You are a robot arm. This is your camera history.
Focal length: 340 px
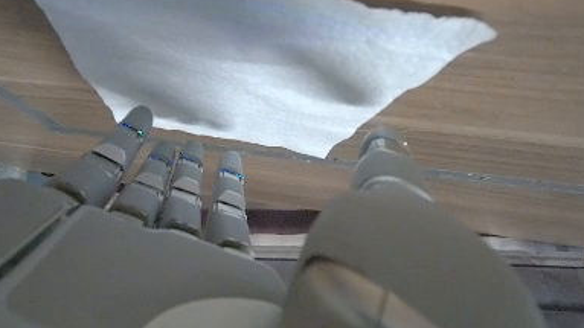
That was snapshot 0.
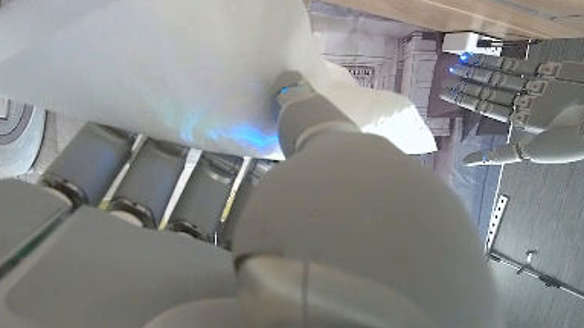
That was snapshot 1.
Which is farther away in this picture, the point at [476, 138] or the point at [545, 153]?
It's the point at [476, 138].
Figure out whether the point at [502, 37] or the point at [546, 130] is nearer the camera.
Should be the point at [546, 130].
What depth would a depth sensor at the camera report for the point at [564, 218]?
208.7 centimeters, roughly.
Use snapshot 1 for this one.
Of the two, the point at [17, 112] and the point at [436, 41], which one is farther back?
Farther: the point at [436, 41]
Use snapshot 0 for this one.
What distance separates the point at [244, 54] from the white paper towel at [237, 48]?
~0.5 centimeters
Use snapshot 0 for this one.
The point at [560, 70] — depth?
I'd say 13.9 centimeters.
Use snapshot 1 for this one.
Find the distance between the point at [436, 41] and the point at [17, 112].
About 99.5 centimeters, straight-line.
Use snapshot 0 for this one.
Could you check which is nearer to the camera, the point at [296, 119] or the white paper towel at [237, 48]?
The white paper towel at [237, 48] is closer to the camera.
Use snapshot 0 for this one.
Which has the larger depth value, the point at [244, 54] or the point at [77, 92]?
The point at [77, 92] sits farther back.
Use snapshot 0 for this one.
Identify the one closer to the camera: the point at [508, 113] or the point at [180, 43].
The point at [180, 43], I think.
